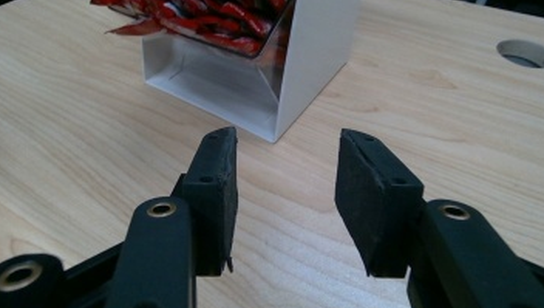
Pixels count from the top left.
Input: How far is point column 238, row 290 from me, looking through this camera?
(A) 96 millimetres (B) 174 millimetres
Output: B
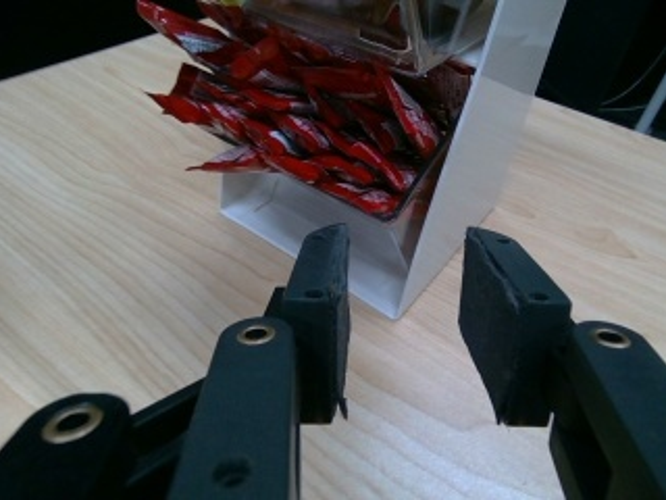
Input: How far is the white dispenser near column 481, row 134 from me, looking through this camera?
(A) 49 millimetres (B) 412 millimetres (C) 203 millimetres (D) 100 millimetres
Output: C
